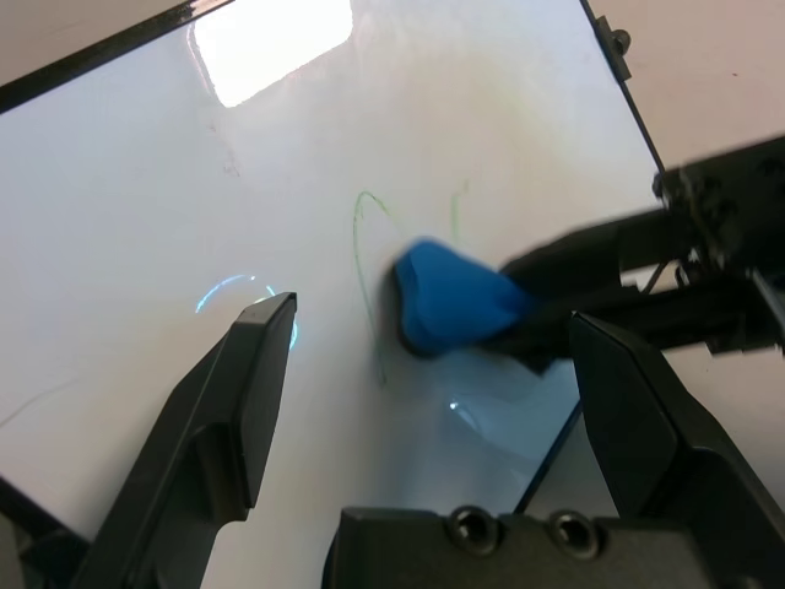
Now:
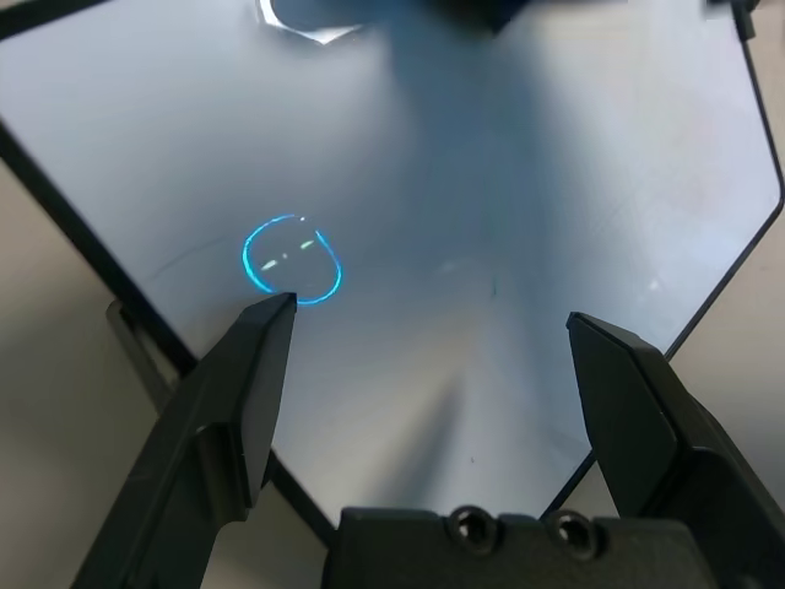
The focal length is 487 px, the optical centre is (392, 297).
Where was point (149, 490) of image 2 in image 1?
on the gripper
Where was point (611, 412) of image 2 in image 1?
on the gripper
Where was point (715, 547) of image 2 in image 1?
on the gripper
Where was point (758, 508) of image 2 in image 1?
on the gripper
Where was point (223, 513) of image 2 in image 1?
on the gripper
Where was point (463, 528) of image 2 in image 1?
on the gripper
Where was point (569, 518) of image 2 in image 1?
on the gripper
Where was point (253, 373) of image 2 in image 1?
on the gripper
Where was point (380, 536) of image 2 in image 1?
on the gripper
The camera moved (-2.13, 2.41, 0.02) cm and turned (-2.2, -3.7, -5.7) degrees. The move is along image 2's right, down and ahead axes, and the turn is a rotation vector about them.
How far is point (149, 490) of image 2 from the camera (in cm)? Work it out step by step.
Match in image 1: it moves with the camera, so can't triangulate
Estimated depth ≈ 6.6 cm
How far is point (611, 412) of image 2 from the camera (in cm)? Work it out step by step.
Match in image 1: it moves with the camera, so can't triangulate
Estimated depth ≈ 10.3 cm
